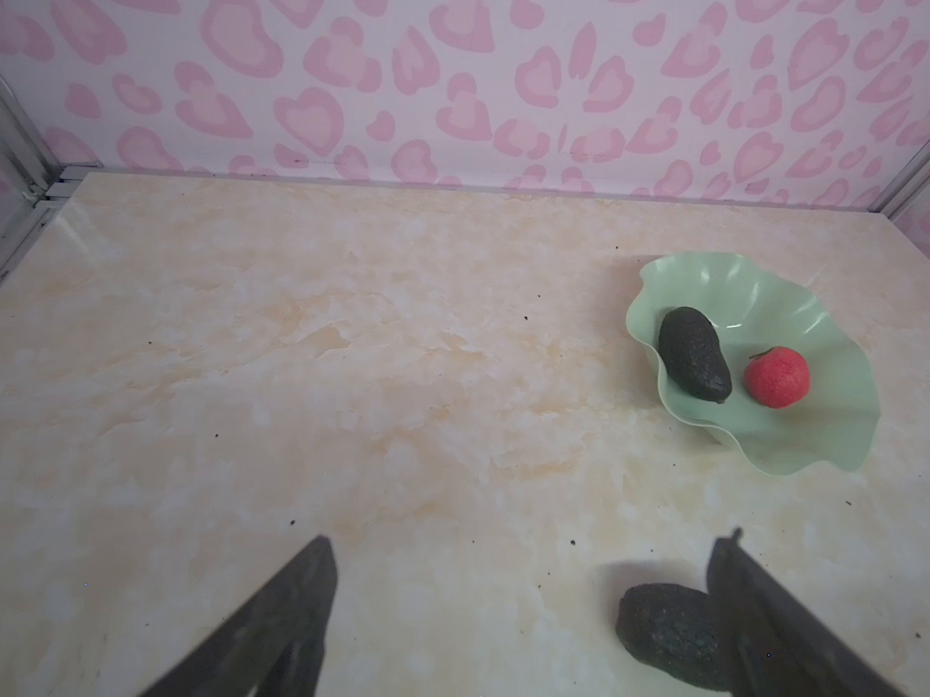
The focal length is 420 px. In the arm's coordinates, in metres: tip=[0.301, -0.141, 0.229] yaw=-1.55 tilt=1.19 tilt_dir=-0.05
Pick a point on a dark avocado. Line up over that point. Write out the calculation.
Dark avocado: at (689, 345)
Where the gripper would land: (451, 661)
Error right in the image ≈ 0.189 m
Error up in the image ≈ 0.211 m
Image right, in the arm's axes = (cos(yaw), sin(yaw)) = (cos(-1.55), sin(-1.55)) = (0.021, -1.000)
Image up, in the arm's axes = (-sin(yaw), cos(yaw)) = (1.000, 0.021)
Move = error right × image right + error up × image up = 0.189 × (0.021, -1.000) + 0.211 × (1.000, 0.021) = (0.215, -0.185) m
New position = tip + move = (0.301, -0.141) + (0.215, -0.185) = (0.516, -0.326) m
Distance to move = √(0.215² + (-0.185)²) = 0.284 m
Lined up to begin with (within 0.02 m)? 0.284 ≥ 0.02, so no
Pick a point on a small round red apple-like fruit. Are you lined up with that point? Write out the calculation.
Small round red apple-like fruit: at (776, 376)
Where the gripper would land: (451, 661)
Error right in the image ≈ 0.271 m
Error up in the image ≈ 0.190 m
Image right, in the arm's axes = (cos(yaw), sin(yaw)) = (cos(-1.55), sin(-1.55)) = (0.021, -1.000)
Image up, in the arm's axes = (-sin(yaw), cos(yaw)) = (1.000, 0.021)
Move = error right × image right + error up × image up = 0.271 × (0.021, -1.000) + 0.190 × (1.000, 0.021) = (0.196, -0.267) m
New position = tip + move = (0.301, -0.141) + (0.196, -0.267) = (0.497, -0.408) m
Distance to move = √(0.196² + (-0.267)²) = 0.331 m
Lined up (within 0.02 m)? 0.331 ≥ 0.02, so no
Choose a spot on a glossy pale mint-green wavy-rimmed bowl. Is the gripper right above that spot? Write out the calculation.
Glossy pale mint-green wavy-rimmed bowl: at (760, 309)
Where the gripper would land: (451, 661)
Error right in the image ≈ 0.296 m
Error up in the image ≈ 0.278 m
Image right, in the arm's axes = (cos(yaw), sin(yaw)) = (cos(-1.55), sin(-1.55)) = (0.021, -1.000)
Image up, in the arm's axes = (-sin(yaw), cos(yaw)) = (1.000, 0.021)
Move = error right × image right + error up × image up = 0.296 × (0.021, -1.000) + 0.278 × (1.000, 0.021) = (0.284, -0.290) m
New position = tip + move = (0.301, -0.141) + (0.284, -0.290) = (0.585, -0.431) m
Distance to move = √(0.284² + (-0.290)²) = 0.406 m
Lined up (within 0.02 m)? 0.406 ≥ 0.02, so no
